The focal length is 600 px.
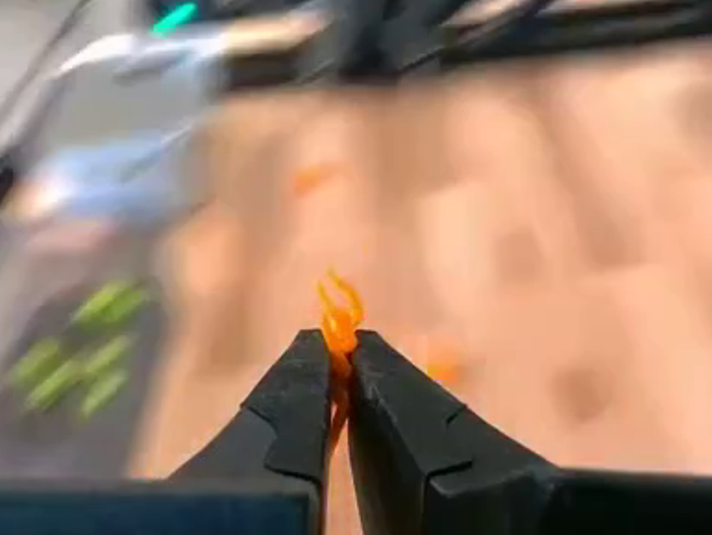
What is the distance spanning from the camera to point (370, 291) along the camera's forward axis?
0.44m

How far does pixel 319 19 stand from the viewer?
717 mm

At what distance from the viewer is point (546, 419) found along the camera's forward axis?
14.03 inches

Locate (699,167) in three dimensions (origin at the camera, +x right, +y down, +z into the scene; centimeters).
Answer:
(26.6, -7.8, 49.9)

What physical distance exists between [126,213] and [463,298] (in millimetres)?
296

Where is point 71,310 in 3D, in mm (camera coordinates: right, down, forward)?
(-221, 33, 443)

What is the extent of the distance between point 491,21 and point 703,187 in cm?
29.4

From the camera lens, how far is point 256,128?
0.61 meters

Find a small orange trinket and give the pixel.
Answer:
[337,315]

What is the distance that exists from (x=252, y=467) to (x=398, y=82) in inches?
24.79

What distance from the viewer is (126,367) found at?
1.316ft

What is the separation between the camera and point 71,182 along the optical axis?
47.8cm

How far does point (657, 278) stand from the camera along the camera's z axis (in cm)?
42.2

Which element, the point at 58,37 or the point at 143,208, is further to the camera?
the point at 58,37

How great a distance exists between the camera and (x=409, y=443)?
0.07 m

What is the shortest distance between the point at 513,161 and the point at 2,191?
48.7cm

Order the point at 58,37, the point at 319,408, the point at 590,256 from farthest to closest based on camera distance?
1. the point at 58,37
2. the point at 590,256
3. the point at 319,408
